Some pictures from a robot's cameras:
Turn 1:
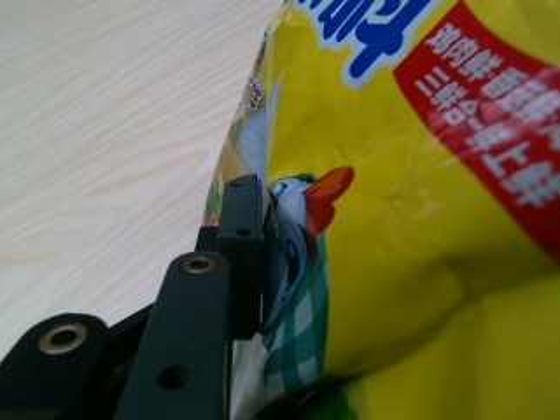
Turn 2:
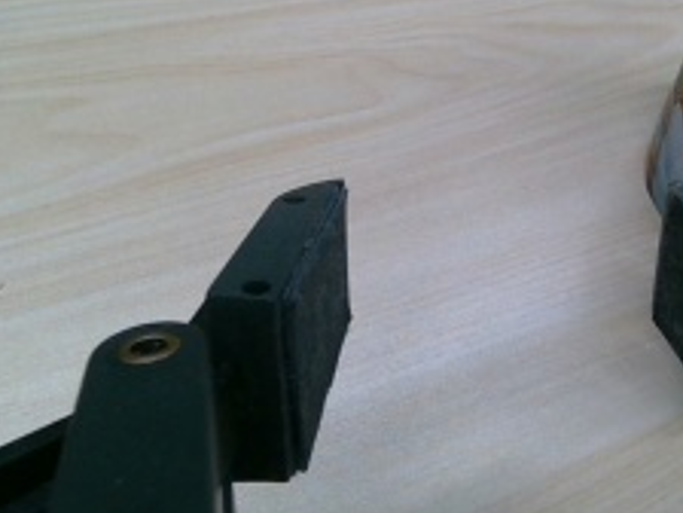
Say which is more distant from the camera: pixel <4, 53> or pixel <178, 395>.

pixel <4, 53>

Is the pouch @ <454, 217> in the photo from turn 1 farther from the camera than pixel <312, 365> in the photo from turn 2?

no

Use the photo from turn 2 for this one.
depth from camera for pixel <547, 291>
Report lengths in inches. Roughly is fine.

7 inches

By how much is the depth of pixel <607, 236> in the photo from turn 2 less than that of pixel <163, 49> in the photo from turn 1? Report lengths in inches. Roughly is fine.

4 inches

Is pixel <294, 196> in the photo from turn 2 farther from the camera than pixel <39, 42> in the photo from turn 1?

no

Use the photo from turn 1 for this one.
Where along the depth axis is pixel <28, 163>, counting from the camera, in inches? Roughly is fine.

9 inches

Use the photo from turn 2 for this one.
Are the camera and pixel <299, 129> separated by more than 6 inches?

yes

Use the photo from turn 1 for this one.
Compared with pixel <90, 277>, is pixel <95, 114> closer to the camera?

no

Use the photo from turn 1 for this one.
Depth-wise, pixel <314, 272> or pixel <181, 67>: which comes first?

pixel <314, 272>

